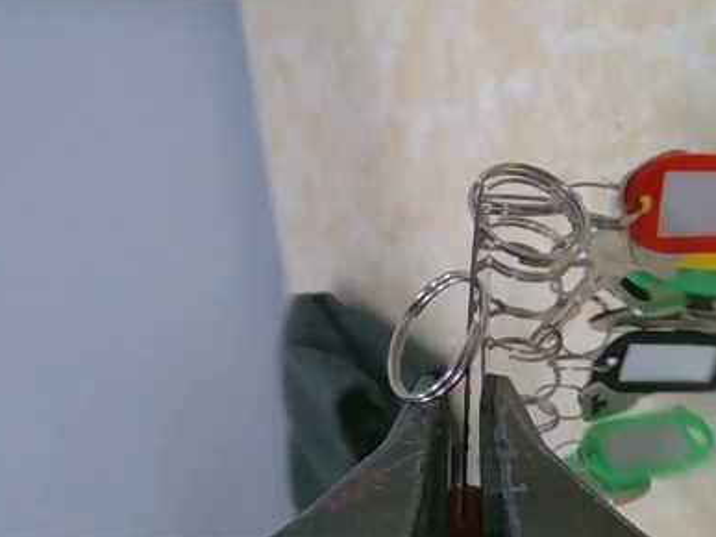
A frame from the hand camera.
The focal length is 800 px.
farther from camera: pixel <43, 228> than pixel <415, 443>?
A: No B: Yes
=> B
If you measured from the camera, would pixel <215, 374> or pixel <531, 510> be closer?
A: pixel <531, 510> B: pixel <215, 374>
=> A
Depth reading at pixel <407, 421>?
A: 11.8 cm B: 2.5 cm C: 4.2 cm D: 7.0 cm
=> A
Estimate the real-world distance between pixel <215, 374> and pixel <415, 443>.
A: 69.7 cm B: 16.7 cm C: 34.1 cm
=> A
